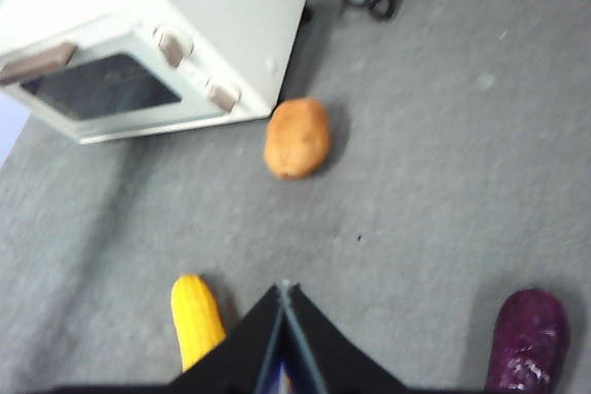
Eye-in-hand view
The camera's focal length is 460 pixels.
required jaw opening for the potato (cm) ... 6.4
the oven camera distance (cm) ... 43.4
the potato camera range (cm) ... 44.1
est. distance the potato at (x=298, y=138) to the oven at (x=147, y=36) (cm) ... 16.8
